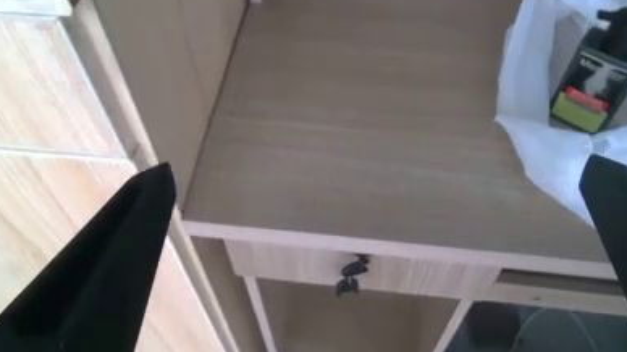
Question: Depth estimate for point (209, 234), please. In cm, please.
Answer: 51.3 centimetres.

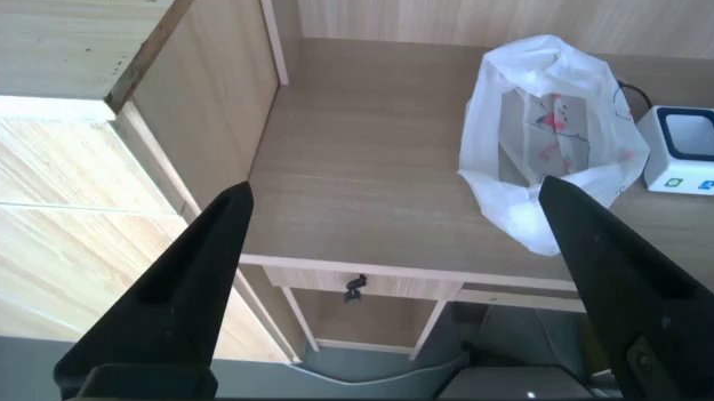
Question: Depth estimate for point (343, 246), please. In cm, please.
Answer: 48.2 centimetres.

